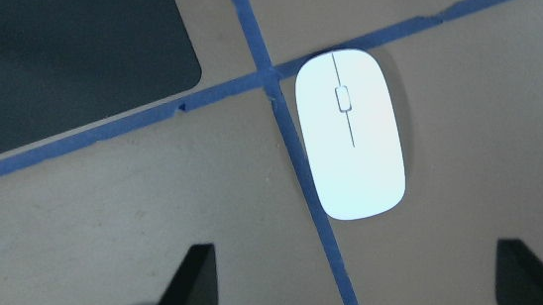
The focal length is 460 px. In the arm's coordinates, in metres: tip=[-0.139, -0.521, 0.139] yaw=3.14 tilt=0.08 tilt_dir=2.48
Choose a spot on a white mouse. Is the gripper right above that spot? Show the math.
White mouse: pixel (344, 104)
Where the gripper would land: (325, 145)
Gap right in the picture ≈ 0.012 m
Gap up in the picture ≈ 0.026 m
Picture right, in the arm's axes = (cos(yaw), sin(yaw)) = (cos(3.14), sin(3.14)) = (-1.000, 0.002)
Picture up, in the arm's axes = (-sin(yaw), cos(yaw)) = (-0.002, -1.000)
Move = gap right * picture right + gap up * picture up = 0.012 * (-1.000, 0.002) + 0.026 * (-0.002, -1.000) = (-0.012, -0.026) m
Goal = tip + move = (-0.139, -0.521) + (-0.012, -0.026) = (-0.151, -0.547) m
Length of the move = sqrt((-0.012)^2 + (-0.026)^2) = 0.029 m
Lined up (within 0.02 m)? 0.029 >= 0.02, so no
